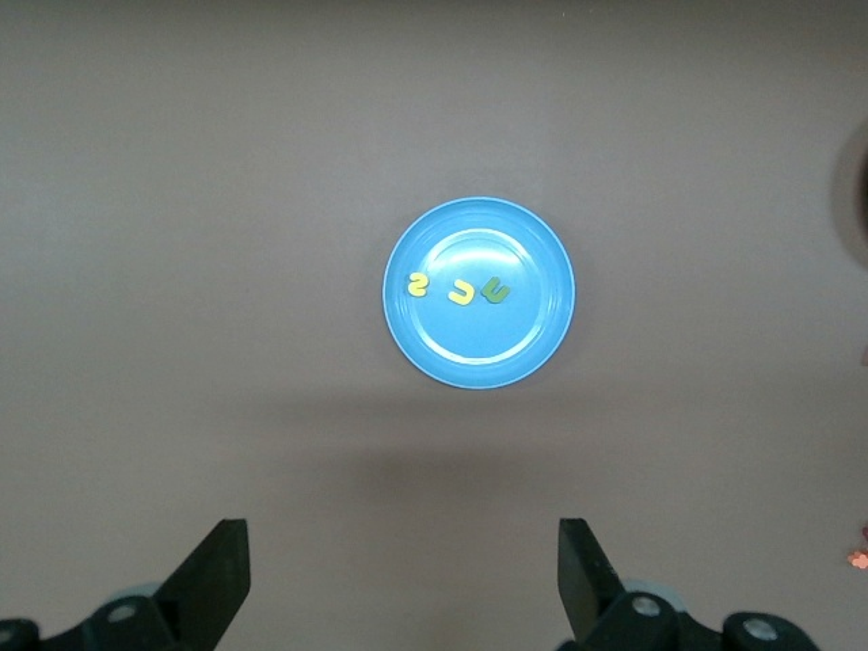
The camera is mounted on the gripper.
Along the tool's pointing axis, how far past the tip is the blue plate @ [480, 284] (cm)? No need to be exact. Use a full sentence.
The along-axis distance from the fingertips to the blue plate @ [480, 284] works out to 40 centimetres.
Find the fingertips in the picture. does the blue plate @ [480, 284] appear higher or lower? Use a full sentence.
The blue plate @ [480, 284] is higher in the picture.
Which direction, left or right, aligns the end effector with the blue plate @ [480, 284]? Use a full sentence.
In the photo, the blue plate @ [480, 284] is found to the right of the gripper.
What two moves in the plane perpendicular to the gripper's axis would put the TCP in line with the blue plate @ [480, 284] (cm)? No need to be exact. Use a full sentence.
To center the blue plate @ [480, 284] on the tool axis, the gripper moves 5 centimetres right and 8 centimetres up.
